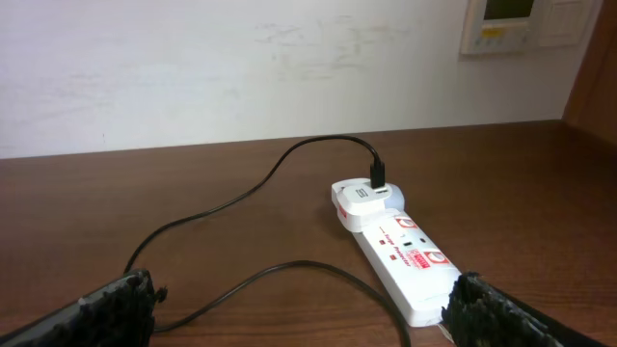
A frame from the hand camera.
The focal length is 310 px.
What is the depth value of the spot at 460,87? Use centimeters. Format: JSON
=> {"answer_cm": 59.7}
how far is the spot at 261,88 from the spot at 72,51 in real life
Use centimeters. Format: JSON
=> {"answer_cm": 32.1}
Please tell me the depth of the spot at 346,325 as seen from the camera. Use centimeters. Format: JSON
=> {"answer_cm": 27.0}
distance the spot at 512,234 and the spot at 346,325
Use centimeters. Format: JSON
=> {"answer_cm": 22.8}
Which sits in front relative to the camera, the spot at 609,189 or the spot at 512,234? Format: JSON
=> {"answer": "spot at 512,234"}
